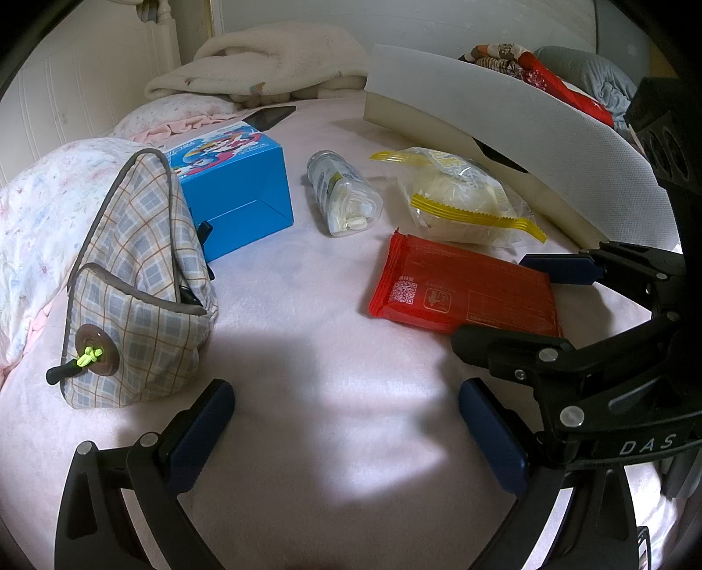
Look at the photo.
**Question:** If you stretched a string from pixel (449, 334) straight to pixel (362, 144), how long would it be? A rough figure will do. Say it as you would aloud.
**Answer:** Ten inches

**Question:** Distance of pixel (449, 334) from the lens? A rough figure will do. Say it as you would aloud.
**Answer:** Five inches

**Question:** which is nearer, pixel (362, 144) or pixel (177, 213)
**Answer:** Pixel (177, 213)

**Question:** Between pixel (418, 525) and pixel (223, 397), which is at greater depth?
**Answer:** Pixel (223, 397)

**Question:** Find the distance between pixel (501, 319) and the camera. A rough figure will do. Say it as you would aloud.
**Answer:** Four inches

**Question:** Tell me how far into the scene pixel (378, 375) sits, measured from the camera. A rough figure will do. Say it as you would aloud.
**Answer:** Four inches

